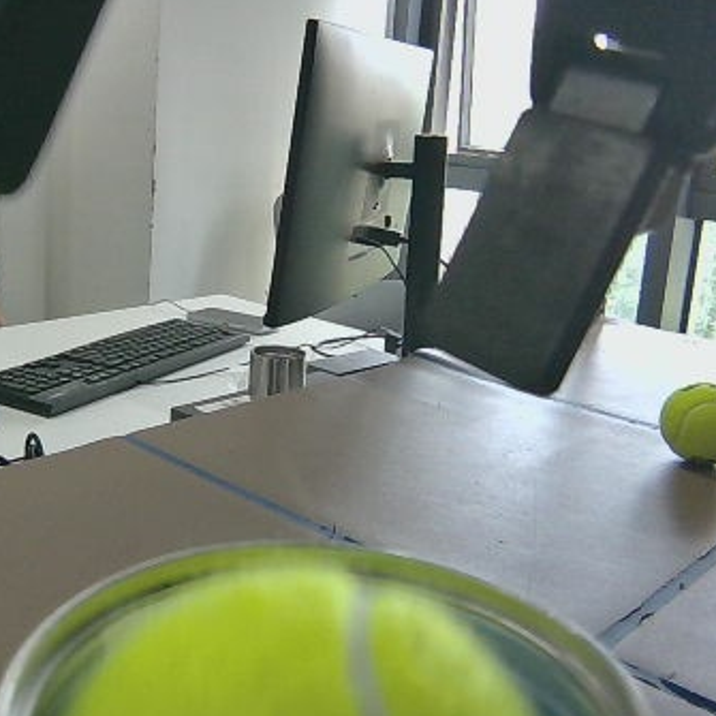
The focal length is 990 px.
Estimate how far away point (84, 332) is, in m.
1.50
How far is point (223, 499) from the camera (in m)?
0.69
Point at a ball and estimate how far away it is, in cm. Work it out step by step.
Location: (706, 417)
Edge pixels: (705, 383), (705, 462)
Apparent size = 462 - 383 = 79 px
Physical size ≈ 6.2 cm
Distance from the camera = focal length * physical size / apparent size = 990 * 6.2 / 79 = 77.7 cm
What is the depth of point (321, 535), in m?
0.64
